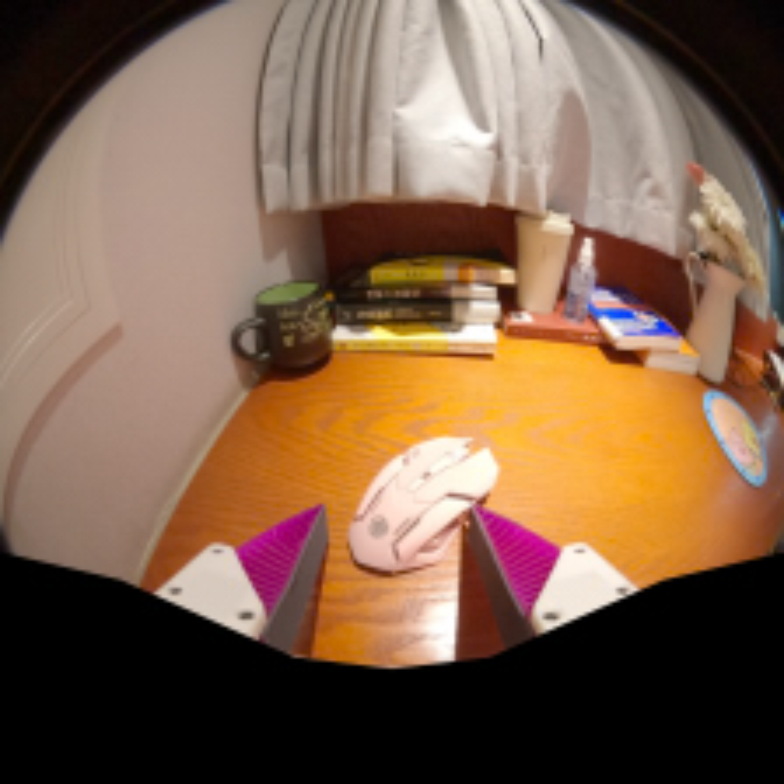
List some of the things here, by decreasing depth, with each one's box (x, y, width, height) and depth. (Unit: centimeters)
book: [332, 301, 168, 25]; 40.4 cm
book: [340, 256, 178, 31]; 40.2 cm
book: [504, 301, 102, 45]; 40.0 cm
book: [332, 284, 165, 17]; 39.7 cm
book: [332, 322, 165, 35]; 37.1 cm
clear spray bottle: [564, 238, 31, 84]; 35.6 cm
white paper cup: [514, 214, 60, 98]; 35.4 cm
book: [588, 287, 94, 63]; 35.1 cm
black mug: [231, 280, 101, 88]; 31.2 cm
pink computer mouse: [350, 438, 150, 136]; 17.5 cm

